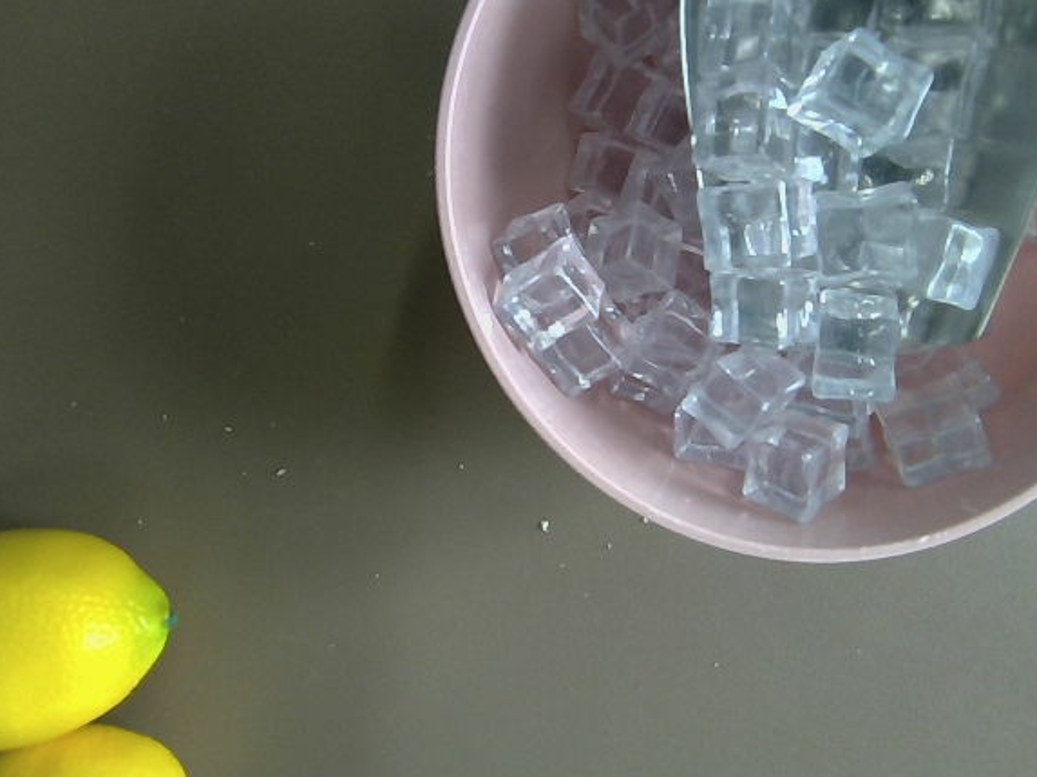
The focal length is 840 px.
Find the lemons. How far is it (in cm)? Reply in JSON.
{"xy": [42, 633], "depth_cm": 25.5}
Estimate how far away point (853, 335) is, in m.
0.23
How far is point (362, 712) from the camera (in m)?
0.32
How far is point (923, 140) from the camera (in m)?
0.23
